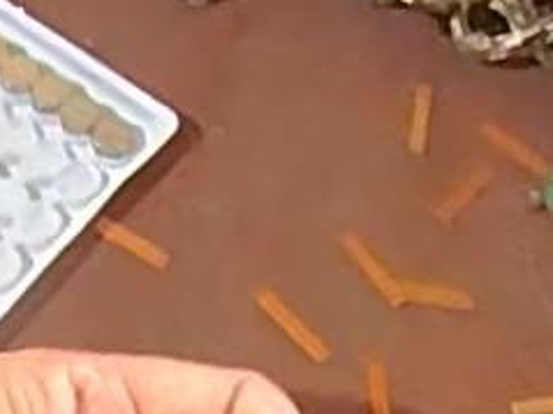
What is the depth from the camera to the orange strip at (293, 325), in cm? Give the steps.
Edge pixels: (259, 291), (326, 359)
Actual size across the view ≈ 2.5 cm
Size in the image = √((326 - 259)² + (359 - 291)²) = 95 px
Focal length ≈ 1300 px
Depth = focal length · actual size / size in the image = 1300 · 2.5 / 95 = 34.2 cm
